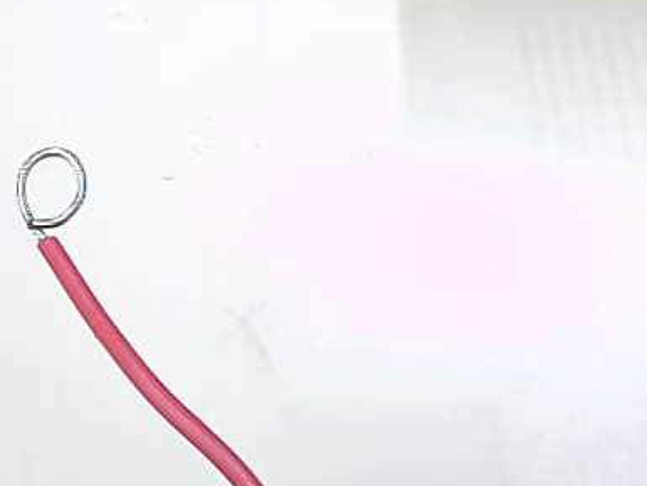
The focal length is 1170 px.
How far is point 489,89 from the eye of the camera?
0.939 feet

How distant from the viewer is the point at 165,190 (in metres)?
0.281

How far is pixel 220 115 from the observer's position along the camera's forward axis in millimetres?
289

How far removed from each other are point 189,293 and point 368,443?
0.055 metres

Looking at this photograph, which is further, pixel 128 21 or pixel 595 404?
pixel 128 21

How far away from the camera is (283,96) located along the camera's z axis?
0.290 metres

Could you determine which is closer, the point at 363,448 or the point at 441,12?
the point at 363,448

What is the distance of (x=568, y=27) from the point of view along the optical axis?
294 mm

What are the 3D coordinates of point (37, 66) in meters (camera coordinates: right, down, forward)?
(-0.079, -0.049, 0.304)

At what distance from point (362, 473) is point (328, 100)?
0.096m

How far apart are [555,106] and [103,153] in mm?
114

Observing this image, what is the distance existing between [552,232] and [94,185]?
0.367ft

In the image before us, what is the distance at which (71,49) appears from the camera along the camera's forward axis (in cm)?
30.6

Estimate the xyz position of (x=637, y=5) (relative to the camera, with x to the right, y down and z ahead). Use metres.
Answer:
(0.083, -0.065, 0.296)

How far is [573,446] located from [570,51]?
0.106 m

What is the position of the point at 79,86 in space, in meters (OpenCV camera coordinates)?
(-0.065, -0.042, 0.299)

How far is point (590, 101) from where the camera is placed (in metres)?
0.282

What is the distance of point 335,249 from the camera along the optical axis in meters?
0.269

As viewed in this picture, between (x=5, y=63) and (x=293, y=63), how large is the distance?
0.082 meters

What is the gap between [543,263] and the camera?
262 mm
